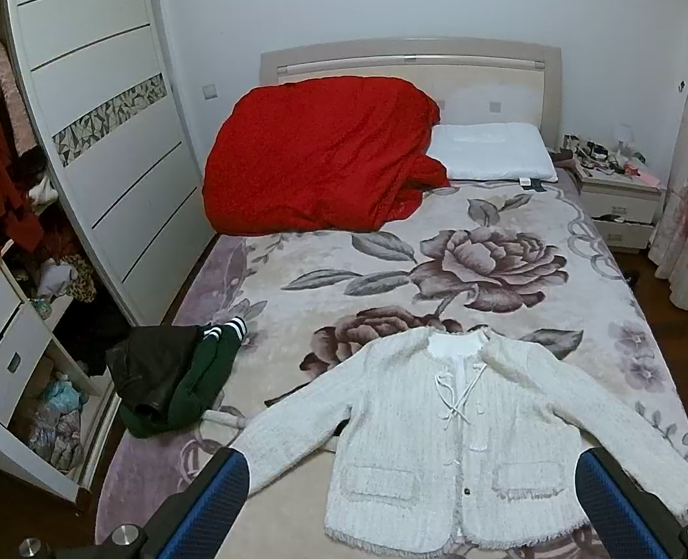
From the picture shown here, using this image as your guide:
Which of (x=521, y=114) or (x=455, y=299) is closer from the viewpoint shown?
(x=455, y=299)

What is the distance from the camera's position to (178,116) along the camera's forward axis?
1829 mm

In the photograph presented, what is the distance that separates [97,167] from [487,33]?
5.596ft

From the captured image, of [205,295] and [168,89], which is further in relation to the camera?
[168,89]

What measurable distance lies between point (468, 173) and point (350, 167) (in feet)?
1.592

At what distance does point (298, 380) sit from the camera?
890mm

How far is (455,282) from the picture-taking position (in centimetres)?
107.2

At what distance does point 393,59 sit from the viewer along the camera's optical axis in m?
1.531

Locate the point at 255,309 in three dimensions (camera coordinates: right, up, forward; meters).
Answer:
(-0.252, -0.080, 1.101)

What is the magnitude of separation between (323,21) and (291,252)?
111.8 cm

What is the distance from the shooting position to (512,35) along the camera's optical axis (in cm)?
140.9

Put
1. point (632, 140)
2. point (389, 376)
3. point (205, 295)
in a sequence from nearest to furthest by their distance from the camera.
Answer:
point (389, 376), point (205, 295), point (632, 140)

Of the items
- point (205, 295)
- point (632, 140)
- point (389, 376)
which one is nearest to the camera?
point (389, 376)

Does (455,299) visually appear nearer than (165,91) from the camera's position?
Yes

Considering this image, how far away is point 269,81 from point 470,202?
110.8 cm

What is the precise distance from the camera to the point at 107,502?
706 mm

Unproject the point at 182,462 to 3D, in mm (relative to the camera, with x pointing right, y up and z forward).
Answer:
(-378, -390, 770)

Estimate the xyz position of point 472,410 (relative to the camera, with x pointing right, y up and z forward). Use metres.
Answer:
(0.258, -0.264, 0.739)

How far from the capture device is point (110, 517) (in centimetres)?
67.5

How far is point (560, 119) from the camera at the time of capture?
1563 mm

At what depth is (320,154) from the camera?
4.364 feet

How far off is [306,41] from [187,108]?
0.727 meters

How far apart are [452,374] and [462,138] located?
1.132 meters
